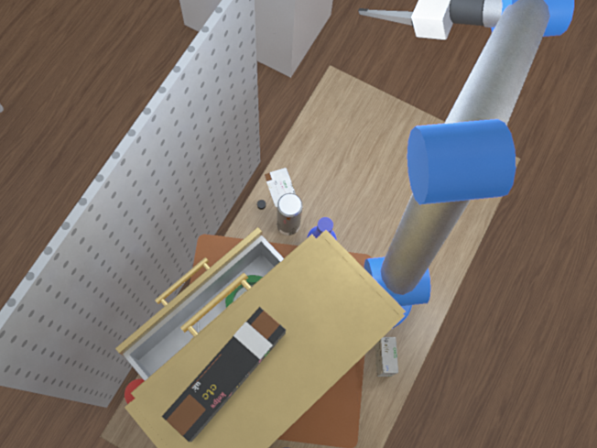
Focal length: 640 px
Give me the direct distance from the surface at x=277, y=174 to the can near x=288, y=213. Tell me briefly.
~20 centimeters
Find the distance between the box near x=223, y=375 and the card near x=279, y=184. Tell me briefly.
My estimate is 73 centimeters.
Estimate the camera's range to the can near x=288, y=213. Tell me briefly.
132 centimeters, roughly.
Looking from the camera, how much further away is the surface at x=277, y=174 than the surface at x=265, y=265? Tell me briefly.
Depth difference is 21 centimeters.
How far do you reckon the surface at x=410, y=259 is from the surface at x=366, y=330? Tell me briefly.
Around 19 centimeters.
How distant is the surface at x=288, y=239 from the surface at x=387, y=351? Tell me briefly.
I'd say 34 centimeters.
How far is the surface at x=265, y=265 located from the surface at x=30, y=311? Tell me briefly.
Looks like 46 centimeters.
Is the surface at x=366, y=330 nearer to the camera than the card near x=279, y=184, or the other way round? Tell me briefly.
It looks like the surface at x=366, y=330 is nearer.
